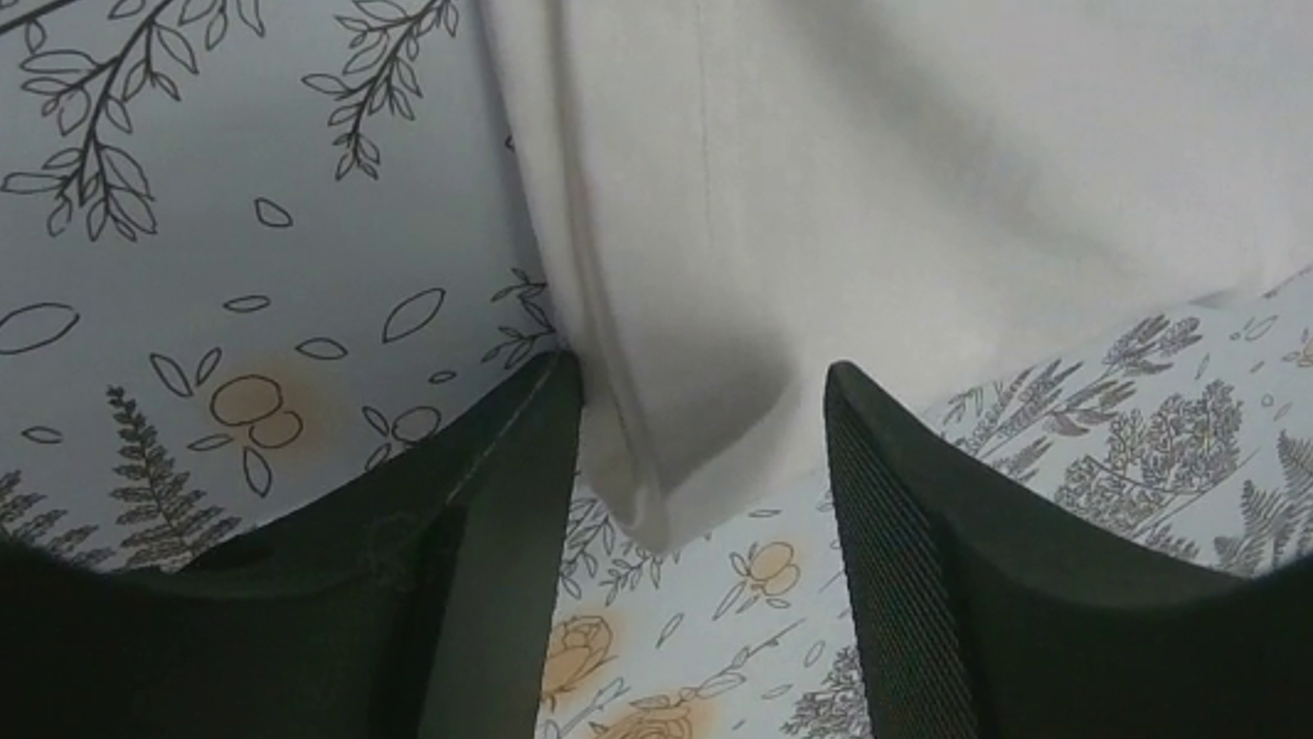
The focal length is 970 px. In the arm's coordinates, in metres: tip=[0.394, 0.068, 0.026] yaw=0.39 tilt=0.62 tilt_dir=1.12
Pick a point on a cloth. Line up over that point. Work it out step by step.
Cloth: at (959, 16)
Going straight down, the gripper lands at: (693, 376)
Gap right in the picture ≈ 0.041 m
Gap up in the picture ≈ 0.052 m
Picture right, in the arm's axes = (cos(yaw), sin(yaw)) = (cos(0.39), sin(0.39)) = (0.925, 0.380)
Picture up, in the arm's axes = (-sin(yaw), cos(yaw)) = (-0.380, 0.925)
Move = gap right × picture right + gap up × picture up = 0.041 × (0.925, 0.380) + 0.052 × (-0.380, 0.925) = (0.018, 0.064) m
Target = tip + move = (0.394, 0.068) + (0.018, 0.064) = (0.412, 0.132) m
Distance to move = √(0.018² + 0.064²) = 0.066 m
Lined up already (within 0.02 m)? 0.066 ≥ 0.02, so no
